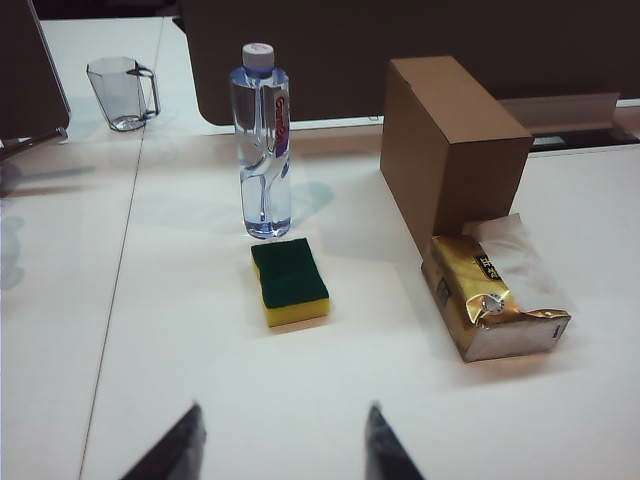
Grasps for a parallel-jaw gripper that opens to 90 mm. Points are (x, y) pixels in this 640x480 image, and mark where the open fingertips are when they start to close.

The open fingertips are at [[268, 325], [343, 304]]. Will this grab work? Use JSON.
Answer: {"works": false, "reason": "off_balance"}

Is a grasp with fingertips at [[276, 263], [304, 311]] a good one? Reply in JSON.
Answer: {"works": false, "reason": "too_narrow"}

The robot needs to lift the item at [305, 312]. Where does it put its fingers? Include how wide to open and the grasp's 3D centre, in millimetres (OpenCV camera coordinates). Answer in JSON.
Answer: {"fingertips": [[251, 291], [325, 277]], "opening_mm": 88, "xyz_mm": [-46, 50, 527]}

